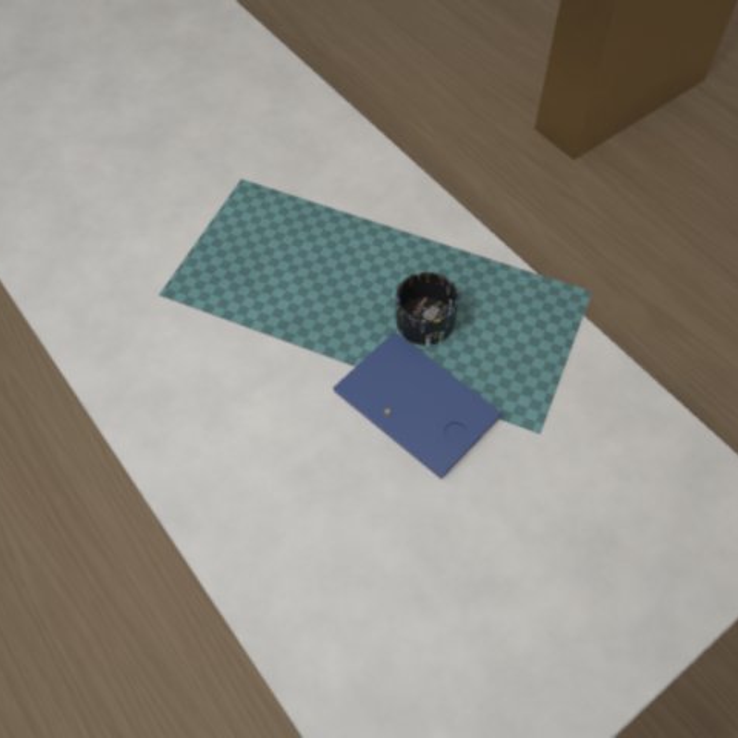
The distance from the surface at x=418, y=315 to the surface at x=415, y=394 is 10.9 centimeters.
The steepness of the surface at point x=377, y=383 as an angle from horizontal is 0°.
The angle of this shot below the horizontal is 58°.
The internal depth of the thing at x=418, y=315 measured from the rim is 4.4 centimeters.
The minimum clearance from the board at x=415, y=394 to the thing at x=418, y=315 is 0.5 centimeters.
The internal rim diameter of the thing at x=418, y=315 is 6.4 centimeters.
